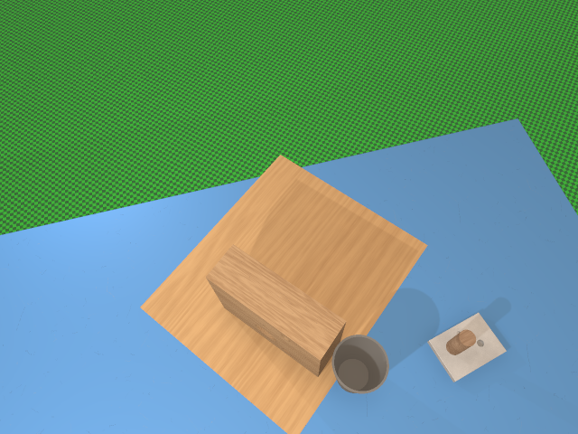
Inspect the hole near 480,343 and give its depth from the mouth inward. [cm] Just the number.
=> 0.7
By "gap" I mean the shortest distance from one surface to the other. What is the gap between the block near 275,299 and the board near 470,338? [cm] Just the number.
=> 14.0
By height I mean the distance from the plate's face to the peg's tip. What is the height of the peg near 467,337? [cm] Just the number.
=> 6.8
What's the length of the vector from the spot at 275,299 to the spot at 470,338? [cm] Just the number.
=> 28.3
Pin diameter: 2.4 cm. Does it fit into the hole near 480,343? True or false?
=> false
